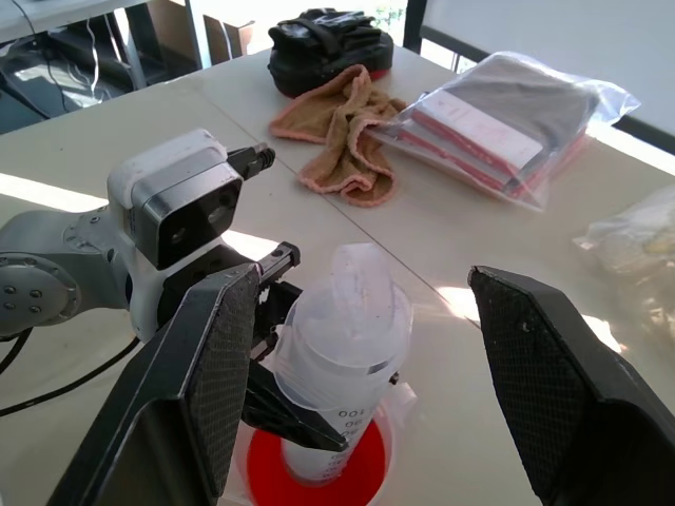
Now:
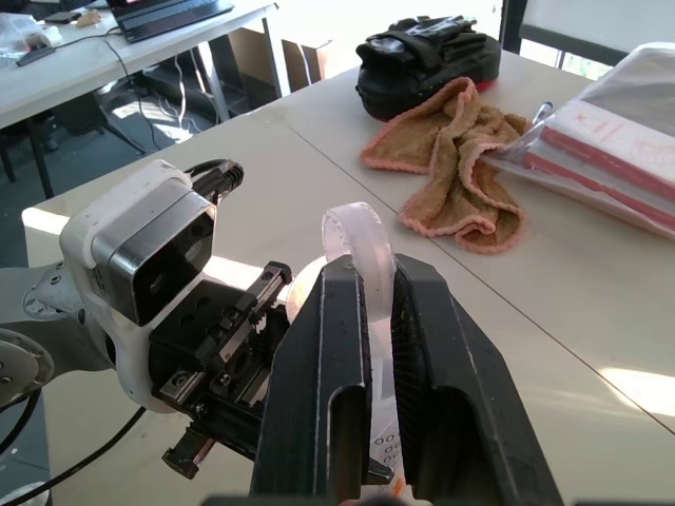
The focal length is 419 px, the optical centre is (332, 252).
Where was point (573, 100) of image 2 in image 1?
[438, 89]
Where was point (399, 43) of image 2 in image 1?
[305, 30]
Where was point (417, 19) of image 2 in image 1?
[324, 10]
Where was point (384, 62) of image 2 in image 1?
[292, 45]
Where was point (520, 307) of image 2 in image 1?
[385, 245]
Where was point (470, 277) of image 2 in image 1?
[350, 224]
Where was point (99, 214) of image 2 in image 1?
moved
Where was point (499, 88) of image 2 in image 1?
[392, 77]
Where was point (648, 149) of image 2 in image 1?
[484, 130]
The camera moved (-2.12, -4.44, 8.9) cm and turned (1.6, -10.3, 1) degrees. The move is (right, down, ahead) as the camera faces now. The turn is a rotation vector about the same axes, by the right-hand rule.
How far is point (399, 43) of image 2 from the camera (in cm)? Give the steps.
Match in image 1: (305, 30)
Lens distortion: small
Corrected for the turn = (305, 30) rotated by (-1.6, 10.3, -1) degrees = (377, 44)
Shift in x = 377 − 399 = -22 px
Pixels from centre = 377 − 332 = 45 px
Depth = (focal length × move right − pixels from centre × move ahead) / shift = (419 × (-2.12) − 45 × 8.9) / (-22) = (-888.28 − 400.5) / (-22) = -1288.78 / (-22) = 58.6 cm
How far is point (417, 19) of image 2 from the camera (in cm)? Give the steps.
Match in image 1: (324, 10)
Lens distortion: small
Corrected for the turn = (324, 10) rotated by (-1.6, 10.3, -1) degrees = (395, 22)
Shift in x = 395 − 417 = -22 px
Pixels from centre = 395 − 332 = 63 px
Depth = (focal length × move right − pixels from centre × move ahead) / shift = (419 × (-2.12) − 63 × 8.9) / (-22) = (-888.28 − 560.7) / (-22) = -1448.98 / (-22) = 65.9 cm
